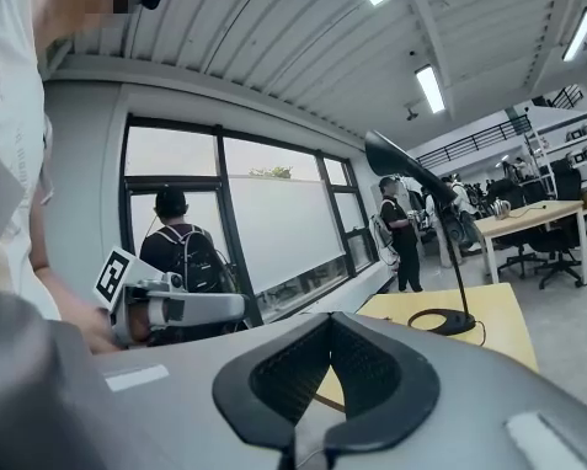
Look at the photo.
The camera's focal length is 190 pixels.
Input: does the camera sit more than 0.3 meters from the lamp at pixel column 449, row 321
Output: yes
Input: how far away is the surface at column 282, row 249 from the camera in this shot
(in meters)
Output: 2.21
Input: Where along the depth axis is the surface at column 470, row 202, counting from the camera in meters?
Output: 2.27
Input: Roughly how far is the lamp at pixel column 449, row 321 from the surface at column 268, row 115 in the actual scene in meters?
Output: 2.49
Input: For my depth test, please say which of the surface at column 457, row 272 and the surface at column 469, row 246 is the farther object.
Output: surface at column 469, row 246
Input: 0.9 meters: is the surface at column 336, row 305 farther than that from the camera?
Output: yes
